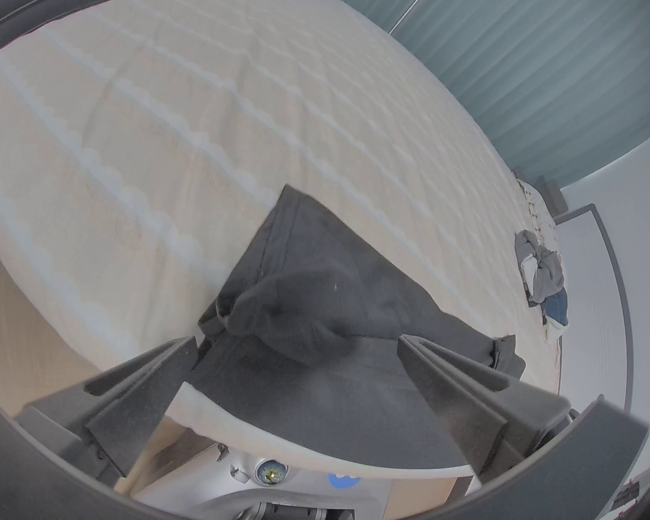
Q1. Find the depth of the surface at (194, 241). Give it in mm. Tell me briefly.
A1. Looks like 134 millimetres.

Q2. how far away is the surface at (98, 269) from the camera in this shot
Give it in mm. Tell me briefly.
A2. 95 millimetres from the camera.

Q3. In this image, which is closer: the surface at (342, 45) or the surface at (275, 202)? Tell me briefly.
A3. The surface at (275, 202), I think.

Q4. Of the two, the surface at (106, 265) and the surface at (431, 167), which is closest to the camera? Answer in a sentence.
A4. The closer one is the surface at (106, 265).

